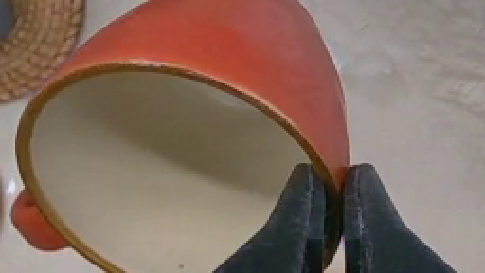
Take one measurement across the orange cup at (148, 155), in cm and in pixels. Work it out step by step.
Actual size ≈ 7.7 cm
Endpoints: (24, 233), (325, 47)
Size in the image = √((325 - 24)² + (233 - 47)²) = 354 px
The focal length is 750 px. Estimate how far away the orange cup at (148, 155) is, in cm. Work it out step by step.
Distance from the camera = focal length · actual size / size in the image = 750 · 7.7 / 354 = 16.3 cm
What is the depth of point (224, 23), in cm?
14.2
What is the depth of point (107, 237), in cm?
16.0
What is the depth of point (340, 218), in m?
0.112
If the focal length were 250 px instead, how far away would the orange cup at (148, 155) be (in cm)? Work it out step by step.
Distance from the camera = focal length · actual size / size in the image = 250 · 7.7 / 354 = 5.4 cm
